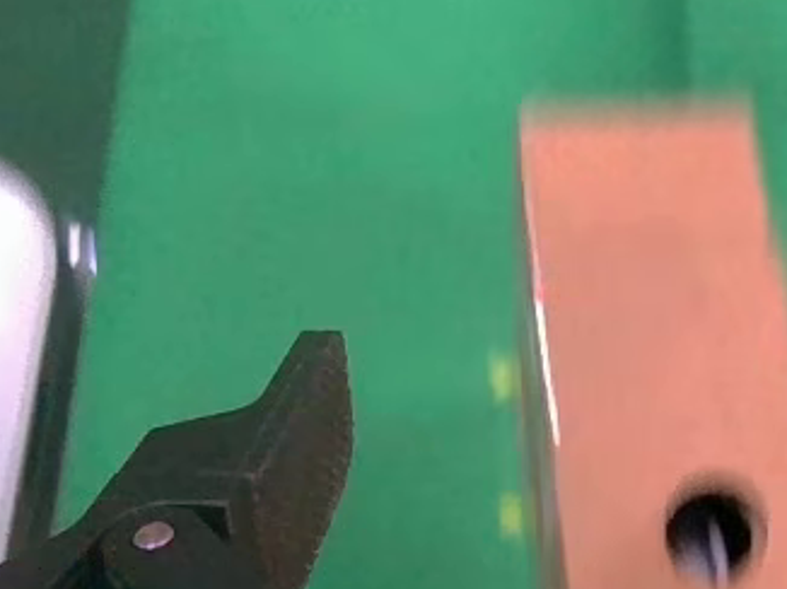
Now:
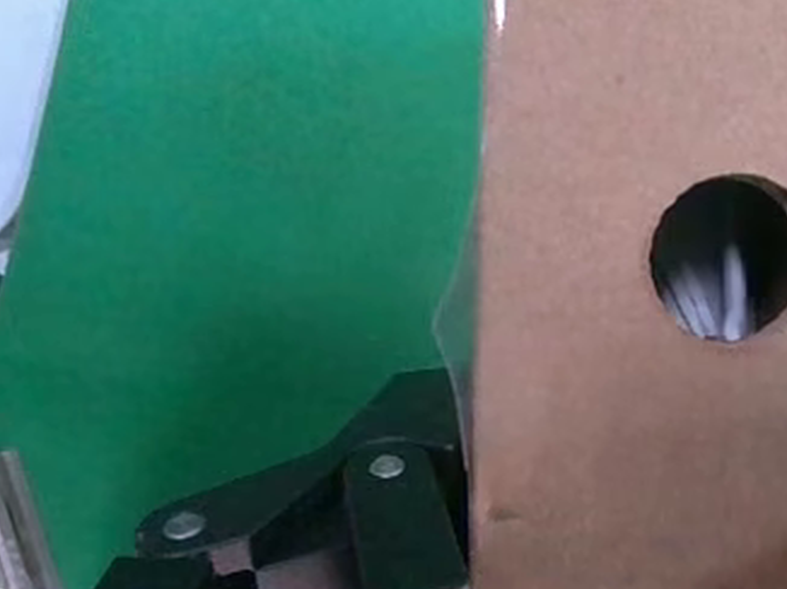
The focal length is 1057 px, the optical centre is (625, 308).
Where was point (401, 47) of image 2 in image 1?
[375, 445]
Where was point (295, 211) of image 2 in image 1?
out of view
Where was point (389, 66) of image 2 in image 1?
[367, 463]
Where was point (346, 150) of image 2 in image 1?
[340, 540]
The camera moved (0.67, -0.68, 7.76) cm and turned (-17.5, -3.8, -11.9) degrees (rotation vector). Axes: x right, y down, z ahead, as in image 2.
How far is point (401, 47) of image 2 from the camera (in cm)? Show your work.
Match in image 1: (375, 445)
Lens distortion: small
Corrected for the turn = (375, 445) rotated by (17.5, 3.8, 11.9) degrees = (456, 74)
Parallax in x = 456 − 401 = 55 px
Pixels from centre = 456 − 625 = -169 px
Depth = (focal length × move right − pixels from centre × move ahead) / parallax = (1057 × 0.67 − (-169) × 7.76) / 55 = (708.19 − (-1311.44)) / 55 = 2019.63 / 55 = 36.7 cm
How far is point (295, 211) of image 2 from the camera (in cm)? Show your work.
Match in image 1: out of view, so can't triangulate
Estimated depth ≈ 37.5 cm
